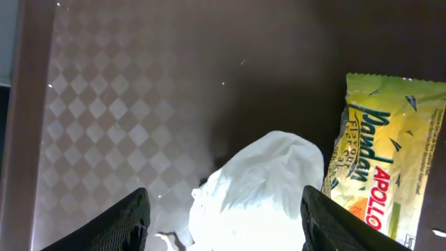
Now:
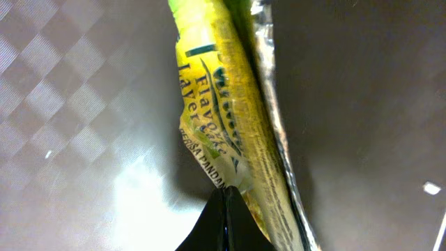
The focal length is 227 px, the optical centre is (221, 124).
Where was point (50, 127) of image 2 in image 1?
[160, 179]
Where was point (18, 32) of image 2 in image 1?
[151, 123]
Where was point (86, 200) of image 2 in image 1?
[175, 230]
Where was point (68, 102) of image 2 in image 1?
[173, 162]
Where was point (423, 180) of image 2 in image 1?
[431, 225]
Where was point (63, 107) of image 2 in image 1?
[169, 166]
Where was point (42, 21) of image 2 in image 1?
[165, 117]
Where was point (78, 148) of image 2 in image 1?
[175, 193]
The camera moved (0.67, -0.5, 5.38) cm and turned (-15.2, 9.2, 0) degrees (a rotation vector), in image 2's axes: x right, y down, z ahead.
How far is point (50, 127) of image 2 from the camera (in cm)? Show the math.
In image 1: (160, 179)
Lens distortion: small
Without the rotation = (160, 179) rotated by (15.2, -9.2, 0) degrees = (121, 119)
Parallax in x = 121 − 50 = 71 px
Pixels from centre = 121 − 221 = -100 px
Depth = (focal length × move right − pixels from centre × move ahead) ÷ parallax = (227 × 0.67 − (-100) × 5.38) ÷ 71 = (152.09 − (-538)) ÷ 71 = 690.09 ÷ 71 = 9.7 cm
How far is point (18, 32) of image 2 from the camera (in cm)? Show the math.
In image 1: (151, 123)
Lens distortion: small
Without the rotation = (151, 123) rotated by (15.2, -9.2, 0) degrees = (105, 59)
Parallax in x = 105 − 18 = 87 px
Pixels from centre = 105 − 221 = -116 px
Depth = (focal length × move right − pixels from centre × move ahead) ÷ parallax = (227 × 0.67 − (-116) × 5.38) ÷ 87 = (152.09 − (-624.08)) ÷ 87 = 776.17 ÷ 87 = 8.9 cm
